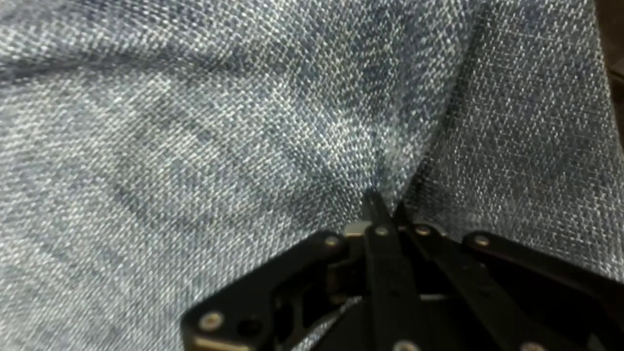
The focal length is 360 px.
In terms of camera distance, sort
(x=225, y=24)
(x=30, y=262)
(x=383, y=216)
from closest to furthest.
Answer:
1. (x=383, y=216)
2. (x=225, y=24)
3. (x=30, y=262)

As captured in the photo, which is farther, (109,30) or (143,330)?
(143,330)

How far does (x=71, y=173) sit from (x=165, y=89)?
7.2 centimetres

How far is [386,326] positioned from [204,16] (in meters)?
0.153

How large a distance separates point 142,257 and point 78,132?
0.076 meters

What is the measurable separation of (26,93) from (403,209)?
0.192 meters

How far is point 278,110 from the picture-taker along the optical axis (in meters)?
0.178

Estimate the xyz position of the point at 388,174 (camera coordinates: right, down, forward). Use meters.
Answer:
(0.036, -0.001, 0.173)

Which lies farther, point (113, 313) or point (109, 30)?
point (113, 313)

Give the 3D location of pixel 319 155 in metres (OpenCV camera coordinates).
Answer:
(0.002, -0.011, 0.181)

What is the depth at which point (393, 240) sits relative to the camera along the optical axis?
122 mm

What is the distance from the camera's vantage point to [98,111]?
0.182 m

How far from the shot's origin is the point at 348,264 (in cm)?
12.1

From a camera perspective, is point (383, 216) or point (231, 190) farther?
point (231, 190)

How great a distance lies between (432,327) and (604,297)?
1.89 inches

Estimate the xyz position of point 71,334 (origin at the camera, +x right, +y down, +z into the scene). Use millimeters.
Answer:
(-150, 97, 221)

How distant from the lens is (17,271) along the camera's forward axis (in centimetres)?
20.8

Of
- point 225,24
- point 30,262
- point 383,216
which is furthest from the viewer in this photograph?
point 30,262

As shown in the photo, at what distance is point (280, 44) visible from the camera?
16.9 cm

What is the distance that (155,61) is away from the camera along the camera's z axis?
0.566ft

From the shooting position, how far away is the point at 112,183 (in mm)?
193

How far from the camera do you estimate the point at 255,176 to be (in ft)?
0.617

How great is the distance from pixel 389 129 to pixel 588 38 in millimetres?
99
